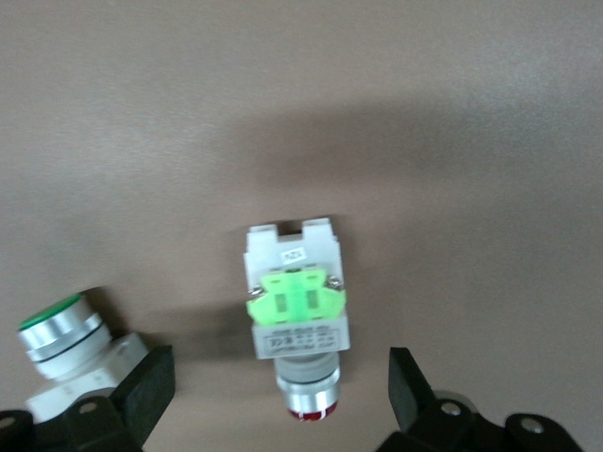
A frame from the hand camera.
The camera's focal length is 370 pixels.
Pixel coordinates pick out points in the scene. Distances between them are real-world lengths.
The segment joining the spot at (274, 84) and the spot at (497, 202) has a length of 0.108 m.
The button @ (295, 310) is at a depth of 0.140 m.
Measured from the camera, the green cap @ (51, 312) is 0.146 m away.
